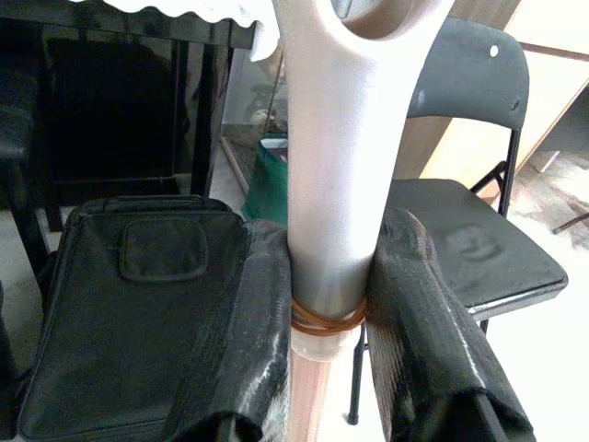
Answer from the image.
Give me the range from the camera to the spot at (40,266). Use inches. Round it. Approx. 29 inches.
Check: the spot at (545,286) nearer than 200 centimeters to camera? Yep.
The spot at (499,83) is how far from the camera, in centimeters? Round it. Approx. 79 centimeters.
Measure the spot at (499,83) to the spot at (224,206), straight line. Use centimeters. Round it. Approx. 68 centimeters.
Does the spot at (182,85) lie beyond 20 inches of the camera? Yep.
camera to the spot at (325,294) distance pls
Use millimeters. Approx. 87 millimeters.
